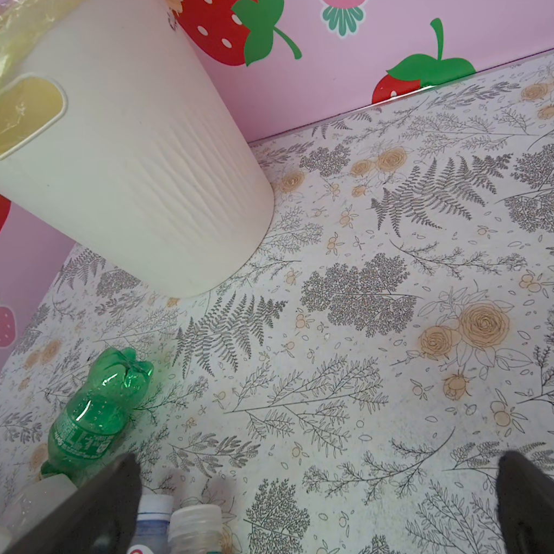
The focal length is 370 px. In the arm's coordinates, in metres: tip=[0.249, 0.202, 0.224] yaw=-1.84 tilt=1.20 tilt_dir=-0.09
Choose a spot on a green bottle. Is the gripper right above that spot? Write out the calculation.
Green bottle: at (87, 427)
Going straight down, the gripper lands at: (449, 543)
Offset right in the image ≈ -0.330 m
Offset up in the image ≈ 0.101 m
Image right, in the arm's axes = (cos(yaw), sin(yaw)) = (cos(-1.84), sin(-1.84)) = (-0.266, -0.964)
Image up, in the arm's axes = (-sin(yaw), cos(yaw)) = (0.964, -0.266)
Move = offset right * image right + offset up * image up = -0.330 * (-0.266, -0.964) + 0.101 * (0.964, -0.266) = (0.185, 0.291) m
Goal = tip + move = (0.249, 0.202) + (0.185, 0.291) = (0.434, 0.493) m
Length of the move = sqrt(0.185^2 + 0.291^2) = 0.345 m
Lined up (within 0.02 m)? 0.345 >= 0.02, so no
